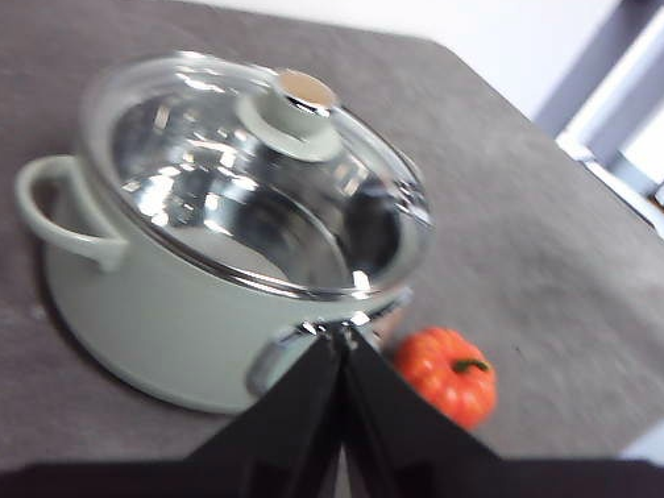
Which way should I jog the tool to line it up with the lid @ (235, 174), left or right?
left
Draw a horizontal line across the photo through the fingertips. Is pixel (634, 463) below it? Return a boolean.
True
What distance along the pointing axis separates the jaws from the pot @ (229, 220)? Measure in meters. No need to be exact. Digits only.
0.37
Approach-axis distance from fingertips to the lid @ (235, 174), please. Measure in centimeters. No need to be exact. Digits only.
36
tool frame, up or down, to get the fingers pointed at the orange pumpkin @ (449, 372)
down
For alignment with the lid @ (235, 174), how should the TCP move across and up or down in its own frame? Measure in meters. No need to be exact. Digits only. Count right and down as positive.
[-0.09, 0.06]
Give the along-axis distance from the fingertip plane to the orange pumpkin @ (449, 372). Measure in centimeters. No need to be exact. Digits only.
27
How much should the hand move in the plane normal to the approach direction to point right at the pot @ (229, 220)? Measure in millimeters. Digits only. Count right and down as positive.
[-95, 105]
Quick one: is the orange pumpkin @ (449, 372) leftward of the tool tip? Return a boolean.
False
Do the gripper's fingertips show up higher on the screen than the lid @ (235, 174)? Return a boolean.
False
